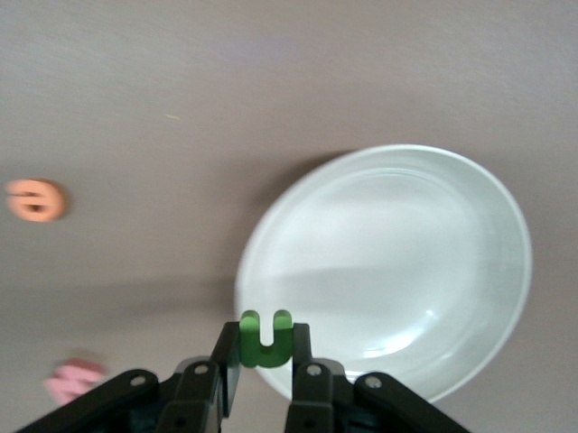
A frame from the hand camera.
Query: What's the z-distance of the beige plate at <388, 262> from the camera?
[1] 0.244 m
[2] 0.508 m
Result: [1]
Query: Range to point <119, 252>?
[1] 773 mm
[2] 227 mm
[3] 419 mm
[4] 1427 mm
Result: [2]
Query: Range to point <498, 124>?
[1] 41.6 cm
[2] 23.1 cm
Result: [2]
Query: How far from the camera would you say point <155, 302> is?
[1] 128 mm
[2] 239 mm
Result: [2]
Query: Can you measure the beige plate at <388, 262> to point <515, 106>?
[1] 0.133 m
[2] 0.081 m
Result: [1]
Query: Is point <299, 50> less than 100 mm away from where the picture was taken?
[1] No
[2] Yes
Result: [1]
